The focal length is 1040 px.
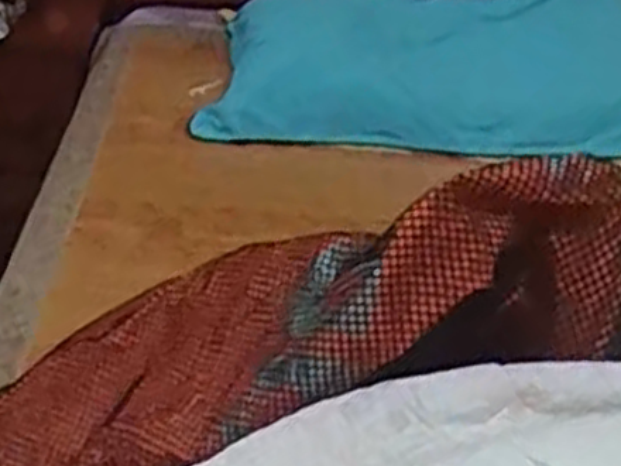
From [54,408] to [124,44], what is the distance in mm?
1030

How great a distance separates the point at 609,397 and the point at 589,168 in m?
0.136

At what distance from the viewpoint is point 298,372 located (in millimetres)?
625

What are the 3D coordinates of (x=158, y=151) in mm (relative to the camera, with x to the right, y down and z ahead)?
(-202, -108, 1378)

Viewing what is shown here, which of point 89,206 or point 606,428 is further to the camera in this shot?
point 89,206

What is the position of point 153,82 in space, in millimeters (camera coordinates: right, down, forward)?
(-244, -233, 1600)

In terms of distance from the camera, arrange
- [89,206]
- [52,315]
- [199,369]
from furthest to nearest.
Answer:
1. [89,206]
2. [52,315]
3. [199,369]

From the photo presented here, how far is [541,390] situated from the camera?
62.5cm

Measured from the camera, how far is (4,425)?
75.3 cm

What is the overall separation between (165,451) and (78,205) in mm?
619

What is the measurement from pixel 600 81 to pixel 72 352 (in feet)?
3.131

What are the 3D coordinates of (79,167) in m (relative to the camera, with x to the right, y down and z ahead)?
(-0.292, -0.083, 1.300)

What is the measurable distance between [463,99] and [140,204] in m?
0.494

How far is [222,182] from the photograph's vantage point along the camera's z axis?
132.7 cm

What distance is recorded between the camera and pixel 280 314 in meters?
0.696

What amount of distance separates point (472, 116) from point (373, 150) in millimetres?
150

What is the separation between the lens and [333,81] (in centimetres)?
147.8

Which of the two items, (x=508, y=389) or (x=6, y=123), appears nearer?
(x=508, y=389)

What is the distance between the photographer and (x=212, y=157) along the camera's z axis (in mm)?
1391

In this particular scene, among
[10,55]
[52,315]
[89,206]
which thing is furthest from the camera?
[10,55]

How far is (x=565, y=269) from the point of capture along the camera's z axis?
2.158 ft

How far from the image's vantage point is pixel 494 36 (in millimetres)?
1588
